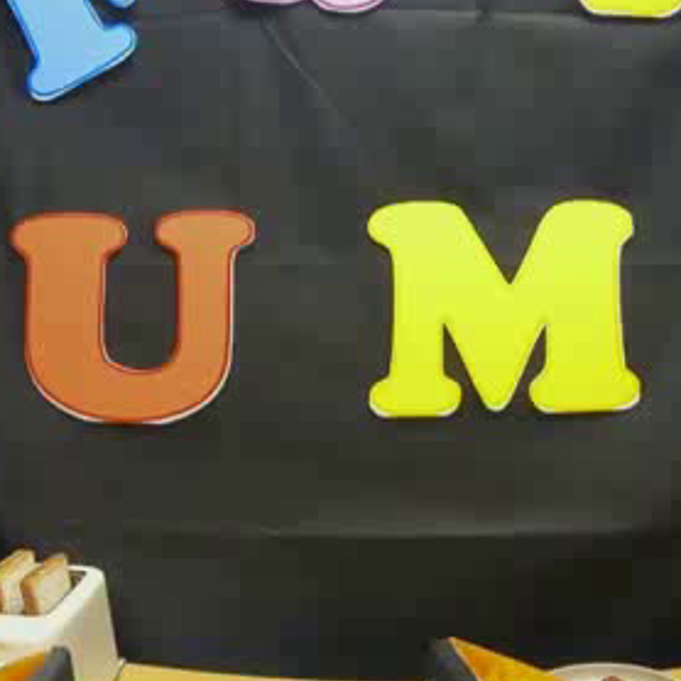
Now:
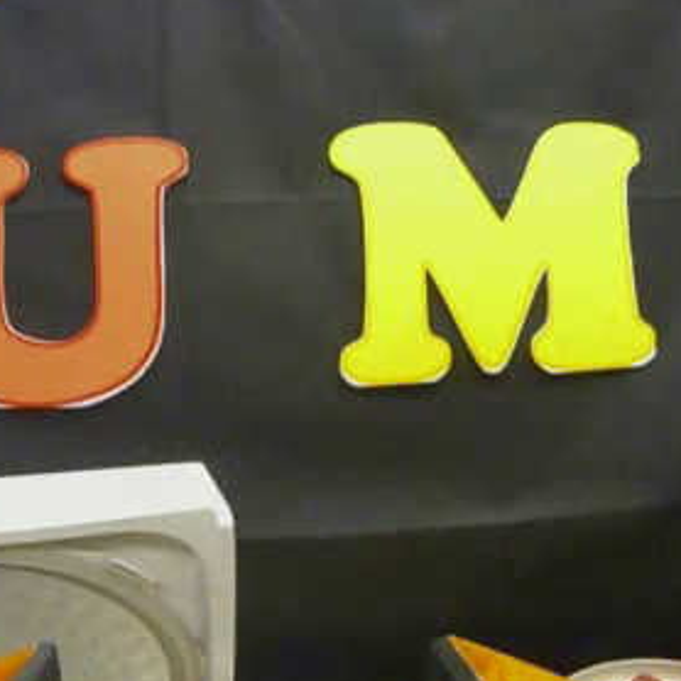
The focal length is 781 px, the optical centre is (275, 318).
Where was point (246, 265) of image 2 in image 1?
[298, 315]
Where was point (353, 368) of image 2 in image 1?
[380, 402]
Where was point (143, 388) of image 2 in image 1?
[211, 410]
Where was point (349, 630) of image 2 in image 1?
[361, 620]
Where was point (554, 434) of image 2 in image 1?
[548, 464]
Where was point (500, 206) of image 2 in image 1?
[509, 273]
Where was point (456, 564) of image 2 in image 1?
[458, 567]
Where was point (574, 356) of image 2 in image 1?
[566, 399]
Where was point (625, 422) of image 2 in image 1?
[611, 456]
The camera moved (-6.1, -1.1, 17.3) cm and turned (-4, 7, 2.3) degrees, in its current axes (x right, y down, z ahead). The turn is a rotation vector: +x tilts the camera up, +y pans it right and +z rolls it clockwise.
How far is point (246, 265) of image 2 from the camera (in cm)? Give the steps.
Match in image 1: (298, 315)
Lens distortion: too large to triangulate
Depth by eye ≈ 75.4 cm
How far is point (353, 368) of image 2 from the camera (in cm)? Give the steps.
Match in image 1: (380, 402)
Lens distortion: too large to triangulate
Depth by eye ≈ 75.6 cm
